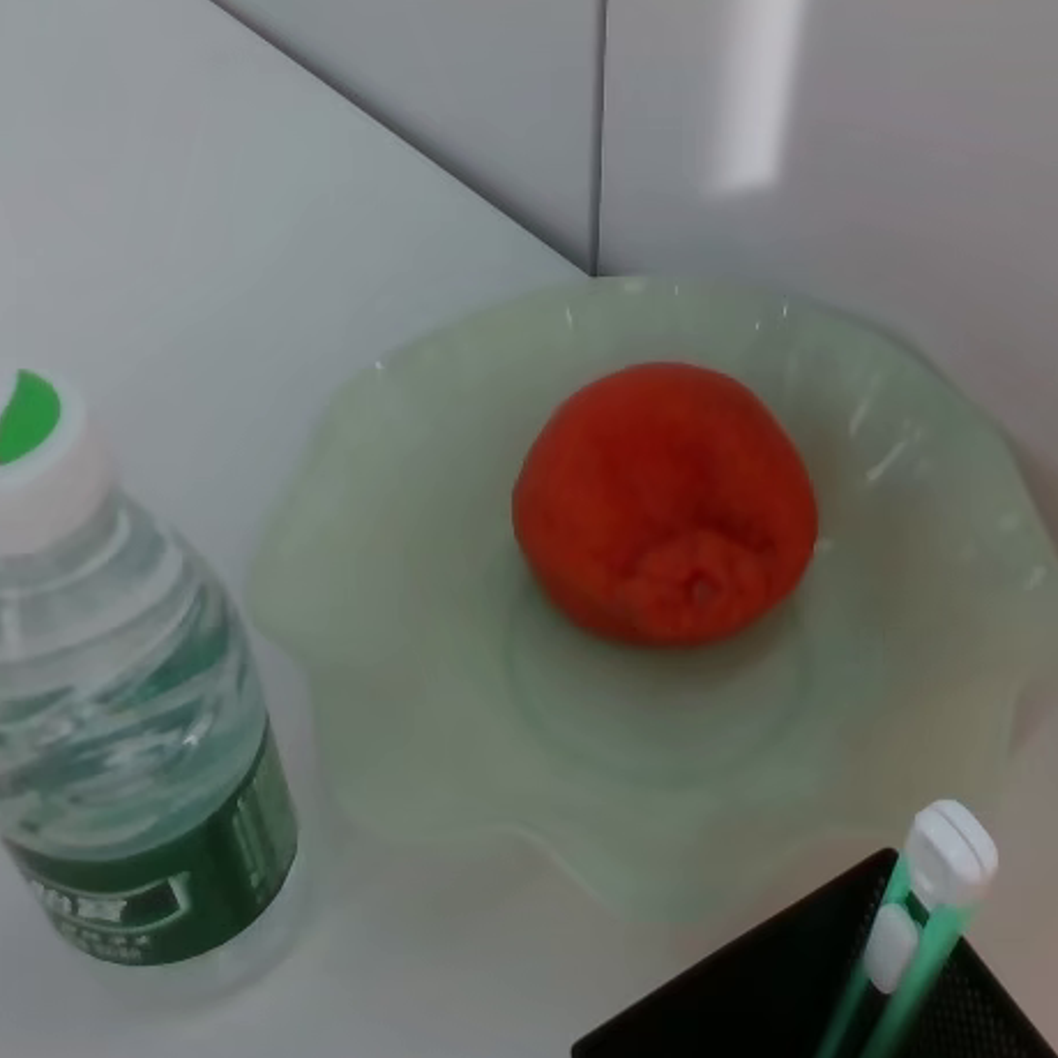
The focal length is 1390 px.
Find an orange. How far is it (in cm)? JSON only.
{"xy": [664, 503], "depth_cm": 39.2}
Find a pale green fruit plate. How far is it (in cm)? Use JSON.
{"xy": [397, 722], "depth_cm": 39.8}
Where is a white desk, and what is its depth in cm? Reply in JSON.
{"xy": [121, 243], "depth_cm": 52.2}
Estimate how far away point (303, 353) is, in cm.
49.3
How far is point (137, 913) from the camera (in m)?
0.300
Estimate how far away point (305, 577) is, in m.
0.425
